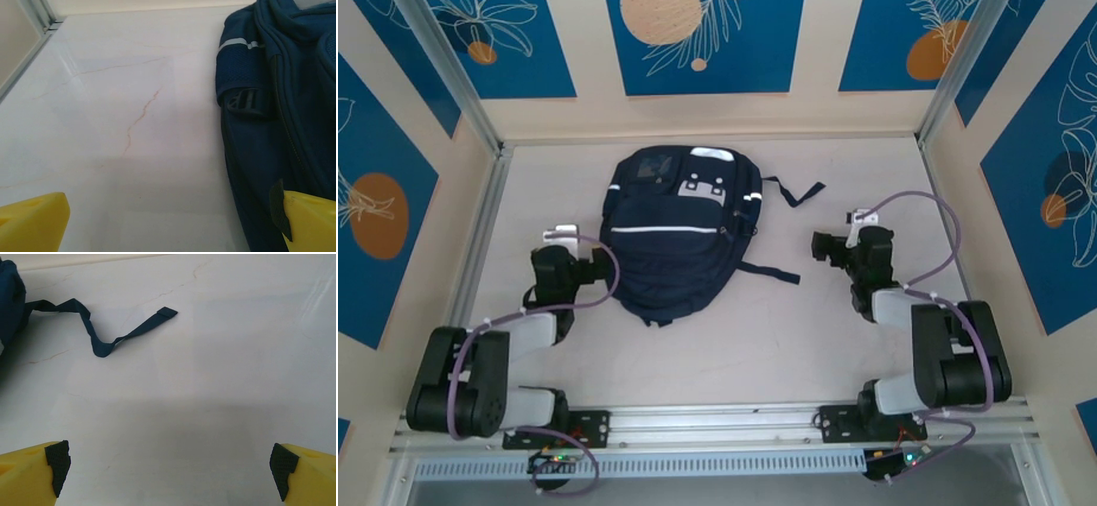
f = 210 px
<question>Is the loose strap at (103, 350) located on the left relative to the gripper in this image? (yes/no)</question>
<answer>yes</answer>
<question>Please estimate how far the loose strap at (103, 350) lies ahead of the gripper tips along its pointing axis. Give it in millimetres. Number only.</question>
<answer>152</answer>
